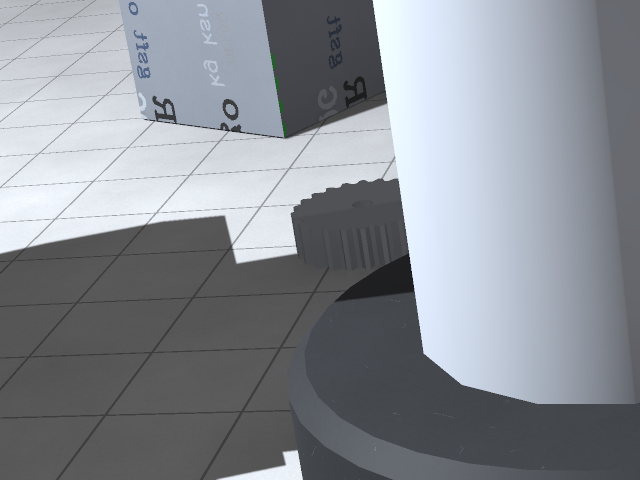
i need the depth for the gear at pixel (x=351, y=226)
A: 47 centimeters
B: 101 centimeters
A
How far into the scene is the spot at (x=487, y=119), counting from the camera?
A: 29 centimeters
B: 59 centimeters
A
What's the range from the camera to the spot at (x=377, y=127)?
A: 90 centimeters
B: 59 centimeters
B
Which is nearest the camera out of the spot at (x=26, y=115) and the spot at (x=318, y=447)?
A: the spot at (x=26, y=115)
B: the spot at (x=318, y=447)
B
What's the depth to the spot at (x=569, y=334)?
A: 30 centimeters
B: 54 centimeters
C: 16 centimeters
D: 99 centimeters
A
